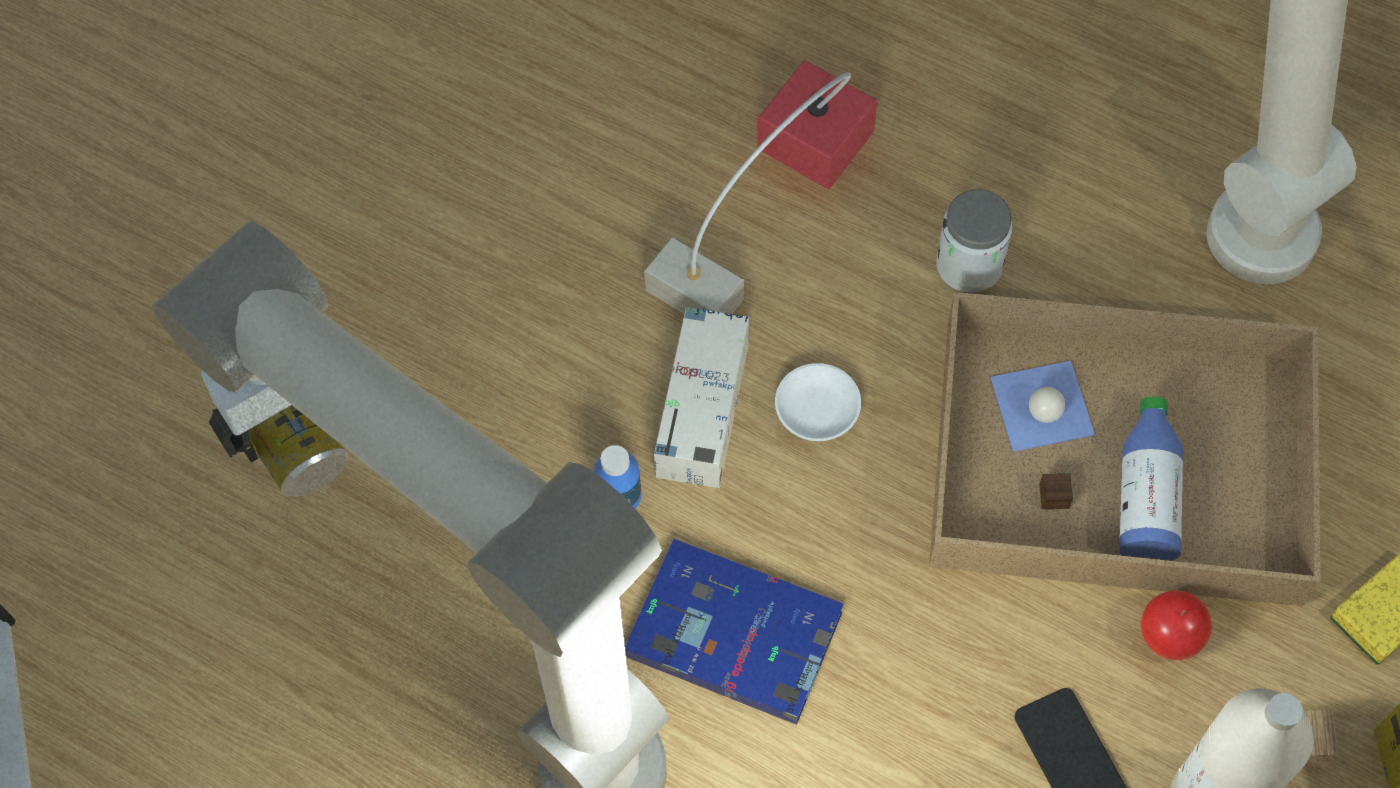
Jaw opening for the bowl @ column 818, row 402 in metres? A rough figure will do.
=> 0.1 meters.
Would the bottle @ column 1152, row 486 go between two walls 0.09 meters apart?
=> Yes.
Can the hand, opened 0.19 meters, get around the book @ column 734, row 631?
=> Yes.
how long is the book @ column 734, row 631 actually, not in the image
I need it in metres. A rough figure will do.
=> 0.2 meters.
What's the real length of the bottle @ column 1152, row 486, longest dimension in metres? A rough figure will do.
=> 0.2 meters.
